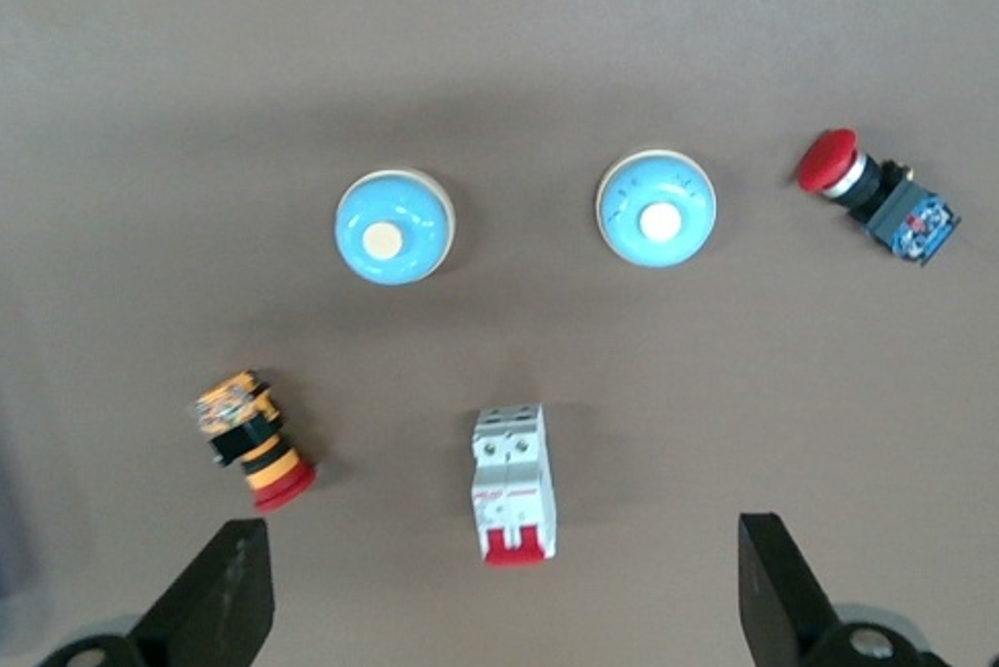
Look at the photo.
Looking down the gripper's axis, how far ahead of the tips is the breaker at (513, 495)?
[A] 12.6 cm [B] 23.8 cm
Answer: B
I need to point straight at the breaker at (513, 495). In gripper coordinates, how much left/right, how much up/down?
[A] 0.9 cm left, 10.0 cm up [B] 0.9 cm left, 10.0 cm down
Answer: B
